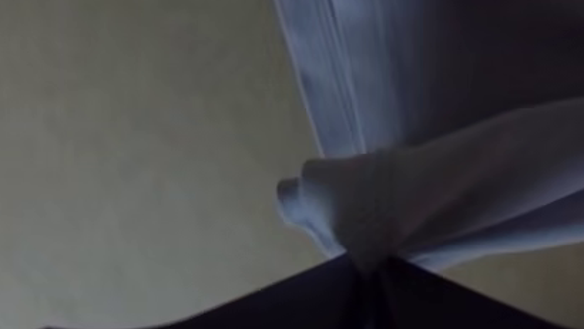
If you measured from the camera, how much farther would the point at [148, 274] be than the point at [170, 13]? Roughly 3.6 cm.
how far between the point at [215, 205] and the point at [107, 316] Roughly 8.9 cm.
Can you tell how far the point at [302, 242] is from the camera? Roughly 19.3 cm.
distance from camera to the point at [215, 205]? Roughly 19.2 cm.
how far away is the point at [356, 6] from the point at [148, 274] Roughly 14.2 cm.
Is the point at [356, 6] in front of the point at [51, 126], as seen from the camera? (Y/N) Y.
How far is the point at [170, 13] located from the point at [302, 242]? Roughly 10.1 cm.
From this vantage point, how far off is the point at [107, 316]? Roughly 22.1 cm.
